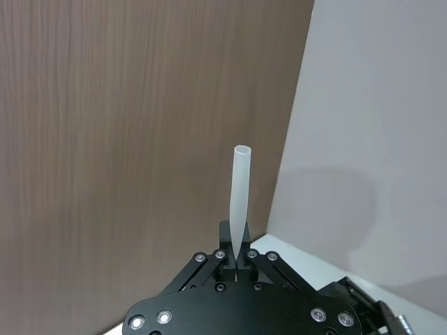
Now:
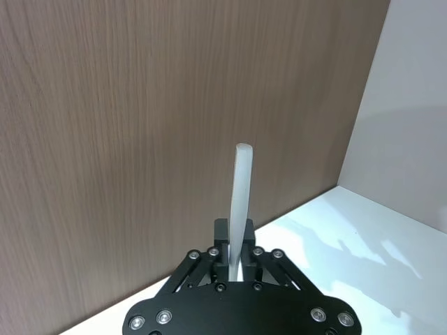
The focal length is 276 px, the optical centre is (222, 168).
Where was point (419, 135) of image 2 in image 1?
[328, 189]
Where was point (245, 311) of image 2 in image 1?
on the gripper
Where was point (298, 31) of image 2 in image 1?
[220, 106]
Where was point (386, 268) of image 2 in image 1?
hidden
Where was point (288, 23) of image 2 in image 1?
[211, 100]
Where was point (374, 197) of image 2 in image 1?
[298, 243]
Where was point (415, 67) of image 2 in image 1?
[320, 134]
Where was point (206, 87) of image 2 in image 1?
[134, 155]
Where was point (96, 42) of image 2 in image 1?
[26, 122]
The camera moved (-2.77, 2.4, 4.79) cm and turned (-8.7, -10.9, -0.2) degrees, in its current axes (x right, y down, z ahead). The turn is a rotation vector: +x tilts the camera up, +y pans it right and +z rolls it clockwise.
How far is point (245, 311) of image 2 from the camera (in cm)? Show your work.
Match in image 1: it moves with the camera, so can't triangulate
Depth by eye: about 10.9 cm
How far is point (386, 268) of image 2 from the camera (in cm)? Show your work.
Match in image 1: hidden, so can't triangulate
Depth by eye: about 49.6 cm
